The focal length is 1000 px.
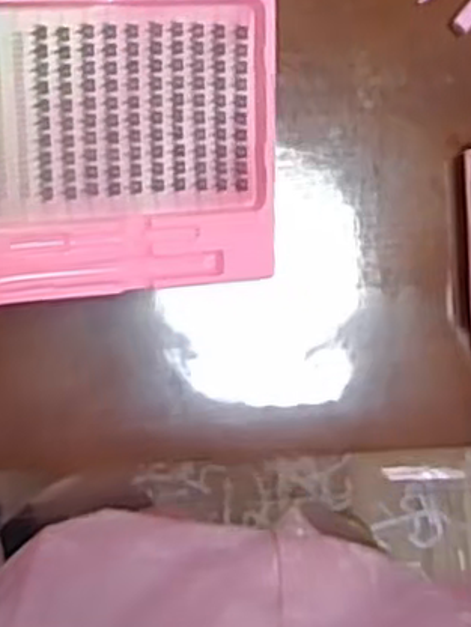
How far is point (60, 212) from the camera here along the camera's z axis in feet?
1.702

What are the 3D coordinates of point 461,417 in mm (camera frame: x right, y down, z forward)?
(161, 75, 746)

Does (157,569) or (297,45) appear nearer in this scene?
(157,569)

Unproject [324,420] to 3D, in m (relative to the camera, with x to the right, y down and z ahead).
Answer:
(0.063, 0.077, 0.732)

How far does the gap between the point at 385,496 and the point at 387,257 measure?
890 mm

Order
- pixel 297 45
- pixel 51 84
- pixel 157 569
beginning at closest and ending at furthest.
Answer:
pixel 157 569
pixel 51 84
pixel 297 45

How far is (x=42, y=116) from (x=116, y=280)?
94 mm

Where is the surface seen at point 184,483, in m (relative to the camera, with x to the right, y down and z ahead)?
(-0.079, 0.258, 1.520)

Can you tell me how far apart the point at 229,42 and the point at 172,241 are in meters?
0.110

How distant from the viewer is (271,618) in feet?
1.294

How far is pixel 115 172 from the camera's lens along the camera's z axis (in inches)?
20.79

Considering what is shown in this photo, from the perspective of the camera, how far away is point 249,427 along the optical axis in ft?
2.428

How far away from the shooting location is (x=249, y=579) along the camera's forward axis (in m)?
0.421

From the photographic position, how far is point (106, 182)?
1.728ft

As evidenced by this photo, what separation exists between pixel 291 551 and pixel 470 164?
35.7cm

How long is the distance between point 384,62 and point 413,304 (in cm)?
17.3

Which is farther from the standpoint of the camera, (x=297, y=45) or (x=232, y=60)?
(x=297, y=45)

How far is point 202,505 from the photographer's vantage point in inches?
60.17

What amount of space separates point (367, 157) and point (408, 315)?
0.117 m

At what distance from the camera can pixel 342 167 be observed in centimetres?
72.9

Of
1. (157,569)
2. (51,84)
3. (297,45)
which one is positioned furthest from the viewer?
(297,45)

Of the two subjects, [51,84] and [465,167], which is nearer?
[51,84]

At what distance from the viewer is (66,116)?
0.511 meters
